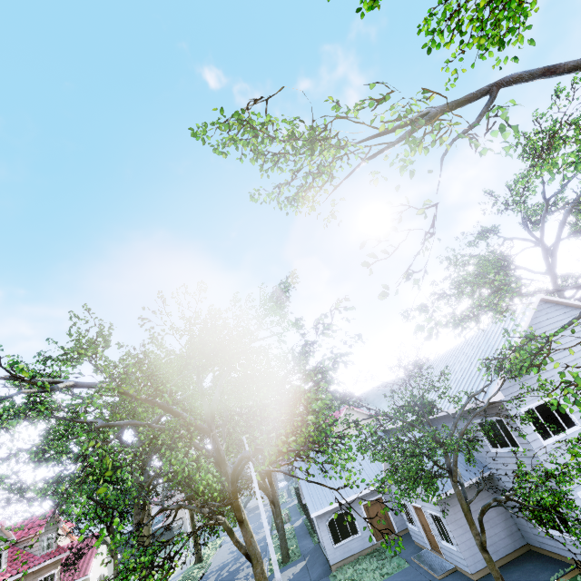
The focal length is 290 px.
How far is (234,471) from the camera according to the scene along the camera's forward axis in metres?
9.70

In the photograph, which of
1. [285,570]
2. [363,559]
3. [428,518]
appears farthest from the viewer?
[285,570]

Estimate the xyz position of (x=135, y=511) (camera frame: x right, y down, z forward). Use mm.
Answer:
(-12396, 17704, 23266)

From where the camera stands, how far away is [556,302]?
1454cm

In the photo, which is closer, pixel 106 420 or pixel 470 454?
pixel 470 454

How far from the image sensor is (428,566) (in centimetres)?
1427

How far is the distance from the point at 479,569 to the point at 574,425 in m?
7.27

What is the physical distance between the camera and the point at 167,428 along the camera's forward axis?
9562 mm

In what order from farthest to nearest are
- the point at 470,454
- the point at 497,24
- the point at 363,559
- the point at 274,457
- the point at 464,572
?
the point at 363,559
the point at 464,572
the point at 470,454
the point at 497,24
the point at 274,457

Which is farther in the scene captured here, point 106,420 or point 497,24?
point 106,420

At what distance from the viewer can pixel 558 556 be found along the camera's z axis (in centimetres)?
1146

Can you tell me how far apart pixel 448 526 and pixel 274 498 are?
54.9 feet

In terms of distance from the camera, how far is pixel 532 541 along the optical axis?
1253 cm

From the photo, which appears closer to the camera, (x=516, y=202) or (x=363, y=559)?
(x=363, y=559)

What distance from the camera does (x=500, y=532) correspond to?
12977mm

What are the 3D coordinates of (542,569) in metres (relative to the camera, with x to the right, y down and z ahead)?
(9.81, 10.87, 11.31)

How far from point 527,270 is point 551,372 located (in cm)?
2263

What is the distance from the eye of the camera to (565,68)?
5.26 metres

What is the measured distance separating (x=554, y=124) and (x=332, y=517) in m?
32.6

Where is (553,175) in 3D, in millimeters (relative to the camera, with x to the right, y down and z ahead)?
(6983, -3051, 7719)

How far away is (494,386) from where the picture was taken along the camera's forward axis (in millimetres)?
12188

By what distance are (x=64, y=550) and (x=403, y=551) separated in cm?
2586

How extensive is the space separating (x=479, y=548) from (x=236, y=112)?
14.4 metres
